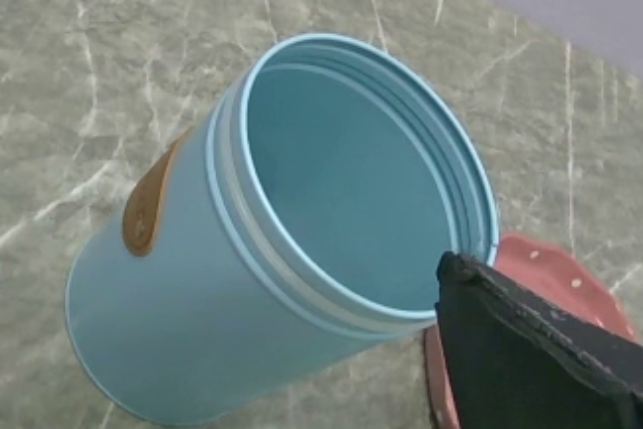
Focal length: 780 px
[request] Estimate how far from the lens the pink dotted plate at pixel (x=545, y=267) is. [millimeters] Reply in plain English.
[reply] The pink dotted plate at pixel (x=545, y=267) appears at a camera distance of 511 millimeters.
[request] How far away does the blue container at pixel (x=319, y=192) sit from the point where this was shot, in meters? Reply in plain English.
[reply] Relative to the camera, the blue container at pixel (x=319, y=192) sits at a depth of 0.34 meters.
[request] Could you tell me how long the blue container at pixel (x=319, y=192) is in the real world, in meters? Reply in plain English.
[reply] Based on the photo, the length of the blue container at pixel (x=319, y=192) is estimated at 0.18 meters.
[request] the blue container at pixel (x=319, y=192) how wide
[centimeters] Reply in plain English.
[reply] The span of the blue container at pixel (x=319, y=192) from edge to edge is 9 centimeters.
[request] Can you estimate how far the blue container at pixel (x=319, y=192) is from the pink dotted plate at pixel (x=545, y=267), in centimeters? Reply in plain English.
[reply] The distance of the pink dotted plate at pixel (x=545, y=267) from the blue container at pixel (x=319, y=192) is about 25 centimeters.
